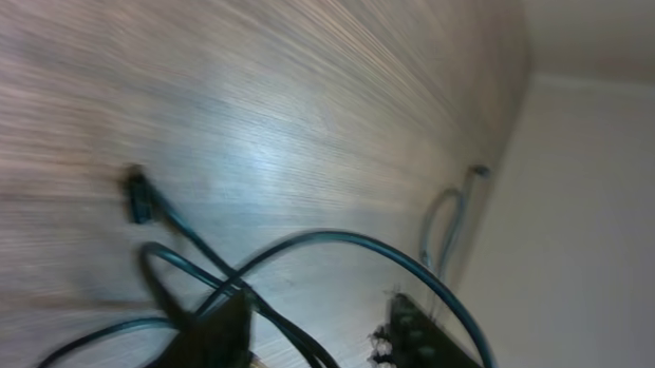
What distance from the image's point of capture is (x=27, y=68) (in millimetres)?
127

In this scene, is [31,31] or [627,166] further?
[627,166]

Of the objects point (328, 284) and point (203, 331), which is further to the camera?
point (328, 284)

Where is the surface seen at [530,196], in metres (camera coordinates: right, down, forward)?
(0.486, 0.030, 0.815)

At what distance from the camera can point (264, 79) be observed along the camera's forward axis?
8.40 inches

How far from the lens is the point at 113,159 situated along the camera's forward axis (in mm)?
159

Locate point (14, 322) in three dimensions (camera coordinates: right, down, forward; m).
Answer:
(-0.136, 0.060, 0.147)

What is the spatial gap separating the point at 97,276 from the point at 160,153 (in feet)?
0.23

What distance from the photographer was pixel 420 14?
33.6 centimetres

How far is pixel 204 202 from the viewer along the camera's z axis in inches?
8.09

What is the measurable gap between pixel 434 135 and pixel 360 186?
0.17 meters

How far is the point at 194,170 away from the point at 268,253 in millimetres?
99

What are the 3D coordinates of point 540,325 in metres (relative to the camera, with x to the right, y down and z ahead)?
(0.485, 0.322, 0.771)

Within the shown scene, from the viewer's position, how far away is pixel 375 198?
0.38 metres

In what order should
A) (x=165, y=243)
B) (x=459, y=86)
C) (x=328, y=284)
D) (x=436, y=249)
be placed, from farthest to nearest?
(x=436, y=249) → (x=459, y=86) → (x=328, y=284) → (x=165, y=243)

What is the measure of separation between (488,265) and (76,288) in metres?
0.88

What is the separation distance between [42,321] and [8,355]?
0.02 meters

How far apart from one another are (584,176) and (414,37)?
658 mm

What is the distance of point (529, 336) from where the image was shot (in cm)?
77.9

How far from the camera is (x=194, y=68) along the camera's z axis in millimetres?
177

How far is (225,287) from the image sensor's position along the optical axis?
234 mm

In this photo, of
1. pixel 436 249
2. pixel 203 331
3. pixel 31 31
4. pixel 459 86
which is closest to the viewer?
pixel 203 331
